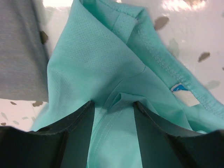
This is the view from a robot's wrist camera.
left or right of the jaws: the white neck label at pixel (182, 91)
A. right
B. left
A.
